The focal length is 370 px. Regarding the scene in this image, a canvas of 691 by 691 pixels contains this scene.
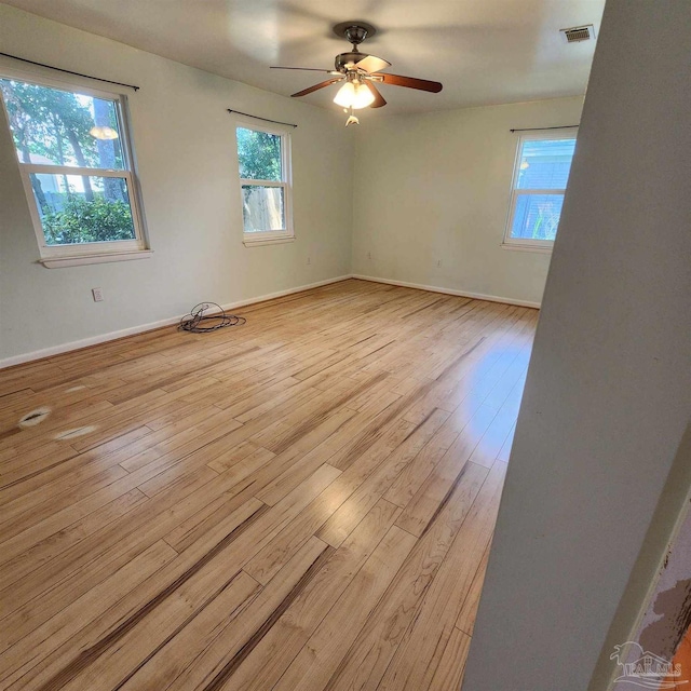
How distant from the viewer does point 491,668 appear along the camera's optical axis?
2.07ft

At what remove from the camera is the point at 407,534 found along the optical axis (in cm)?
149

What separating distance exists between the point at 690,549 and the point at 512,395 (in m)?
2.43

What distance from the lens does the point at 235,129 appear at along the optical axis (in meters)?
4.03

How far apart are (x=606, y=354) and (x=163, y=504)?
5.84 feet

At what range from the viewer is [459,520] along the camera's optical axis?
5.16ft

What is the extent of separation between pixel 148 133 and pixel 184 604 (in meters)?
3.69

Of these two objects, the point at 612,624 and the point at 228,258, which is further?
the point at 228,258

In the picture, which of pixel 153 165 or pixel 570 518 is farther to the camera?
pixel 153 165

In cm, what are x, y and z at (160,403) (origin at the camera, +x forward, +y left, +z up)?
(245, 123, -38)

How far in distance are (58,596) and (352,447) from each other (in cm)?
130

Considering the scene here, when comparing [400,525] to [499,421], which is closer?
[400,525]

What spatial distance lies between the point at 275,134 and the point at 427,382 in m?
3.70

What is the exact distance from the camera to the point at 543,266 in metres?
4.72

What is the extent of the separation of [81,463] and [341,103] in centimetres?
300

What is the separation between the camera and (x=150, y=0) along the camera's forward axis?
7.69 feet

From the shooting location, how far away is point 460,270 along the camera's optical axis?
5.37 m

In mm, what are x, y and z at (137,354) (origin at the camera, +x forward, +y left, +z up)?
(3186, 1800, -79)

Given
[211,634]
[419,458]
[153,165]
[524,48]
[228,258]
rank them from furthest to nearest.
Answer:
[228,258] → [153,165] → [524,48] → [419,458] → [211,634]

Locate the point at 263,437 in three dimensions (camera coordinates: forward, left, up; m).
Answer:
(2.09, 0.46, -0.52)

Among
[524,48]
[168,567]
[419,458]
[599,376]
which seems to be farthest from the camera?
[524,48]

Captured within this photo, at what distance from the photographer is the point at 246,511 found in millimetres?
1591

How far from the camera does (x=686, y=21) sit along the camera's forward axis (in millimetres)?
294
